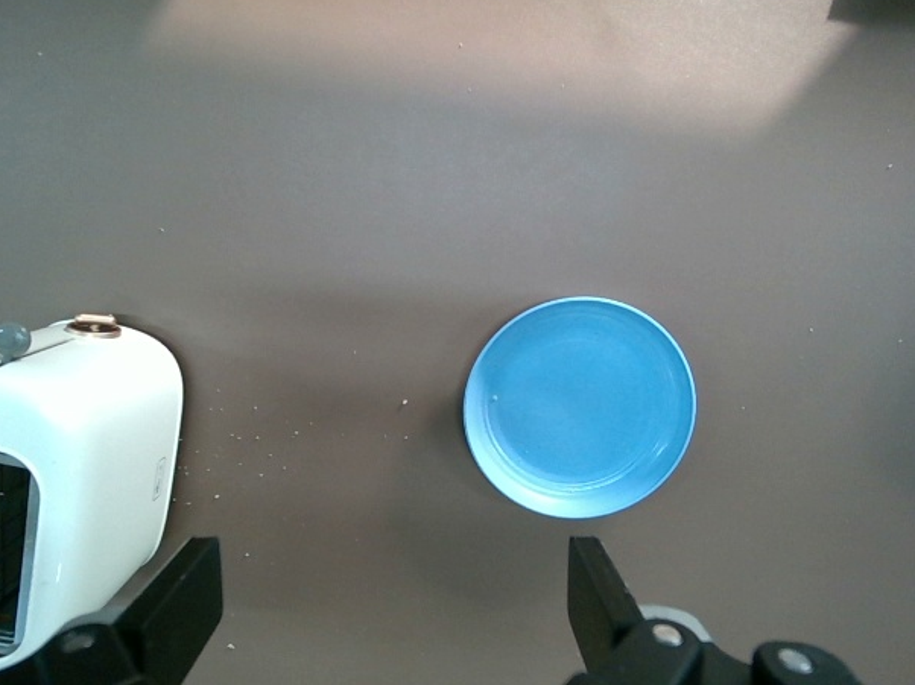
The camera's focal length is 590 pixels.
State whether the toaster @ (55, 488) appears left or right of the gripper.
left
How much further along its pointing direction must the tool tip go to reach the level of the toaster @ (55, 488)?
206 mm
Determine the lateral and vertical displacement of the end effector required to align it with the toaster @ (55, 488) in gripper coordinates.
left by 233 mm; down by 60 mm
